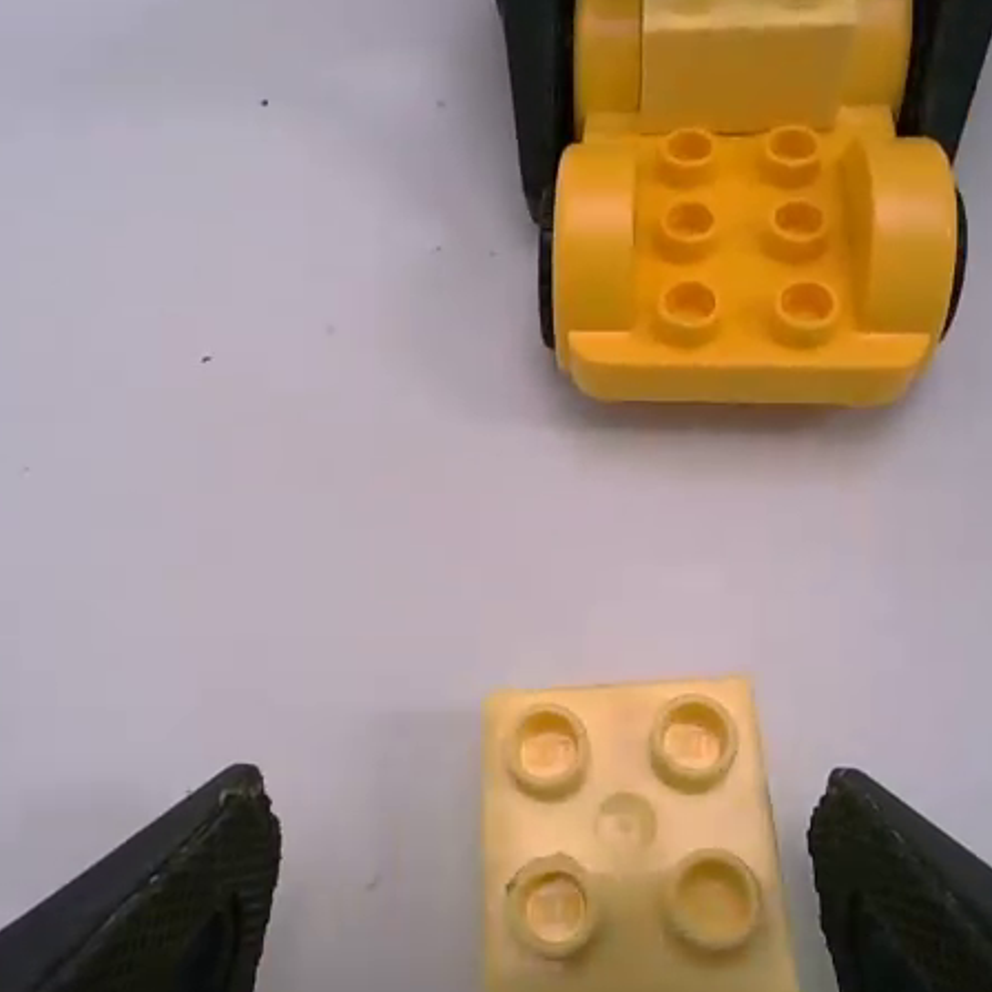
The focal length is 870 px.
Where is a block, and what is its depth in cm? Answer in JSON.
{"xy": [632, 962], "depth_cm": 8.6}
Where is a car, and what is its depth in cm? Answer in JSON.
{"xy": [742, 253], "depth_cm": 12.9}
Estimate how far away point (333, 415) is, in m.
0.149
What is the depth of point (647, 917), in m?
0.088
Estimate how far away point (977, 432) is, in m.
0.138
